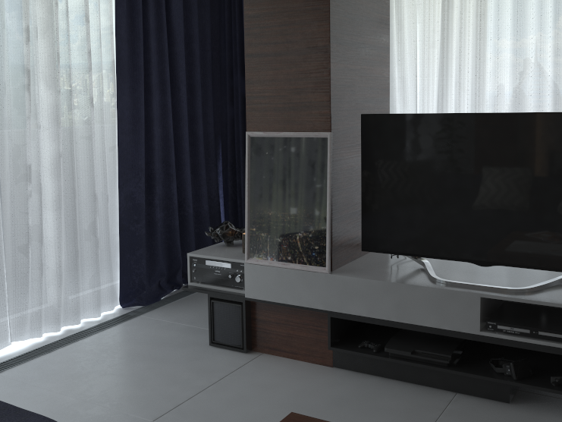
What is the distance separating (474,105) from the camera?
4368 millimetres

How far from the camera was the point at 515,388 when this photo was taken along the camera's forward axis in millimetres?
3153

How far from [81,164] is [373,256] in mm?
1884

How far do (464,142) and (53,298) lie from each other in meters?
2.53

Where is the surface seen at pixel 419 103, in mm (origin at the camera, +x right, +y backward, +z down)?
(945, -4580, -736)

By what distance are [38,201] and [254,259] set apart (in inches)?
52.2

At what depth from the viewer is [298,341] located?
3.57m

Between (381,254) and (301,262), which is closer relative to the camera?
(301,262)

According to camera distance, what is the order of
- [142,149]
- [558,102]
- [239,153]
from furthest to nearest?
[239,153] → [142,149] → [558,102]

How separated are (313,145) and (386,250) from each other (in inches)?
25.3

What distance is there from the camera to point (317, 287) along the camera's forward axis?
3.40m

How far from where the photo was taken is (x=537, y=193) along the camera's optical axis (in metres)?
3.00

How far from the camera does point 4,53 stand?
11.7 feet

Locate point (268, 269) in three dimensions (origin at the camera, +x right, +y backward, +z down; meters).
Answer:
(-0.07, -3.53, 0.31)

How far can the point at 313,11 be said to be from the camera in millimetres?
3243

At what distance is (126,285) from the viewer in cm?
456

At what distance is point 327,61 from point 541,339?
1585 millimetres

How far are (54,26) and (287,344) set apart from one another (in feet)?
7.33

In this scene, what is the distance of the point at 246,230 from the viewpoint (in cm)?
358

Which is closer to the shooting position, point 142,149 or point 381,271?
point 381,271

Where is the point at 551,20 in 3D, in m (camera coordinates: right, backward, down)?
(1.67, -4.12, -1.18)

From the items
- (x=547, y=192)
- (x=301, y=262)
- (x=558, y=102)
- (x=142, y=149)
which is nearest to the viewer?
(x=547, y=192)

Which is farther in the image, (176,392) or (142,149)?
(142,149)
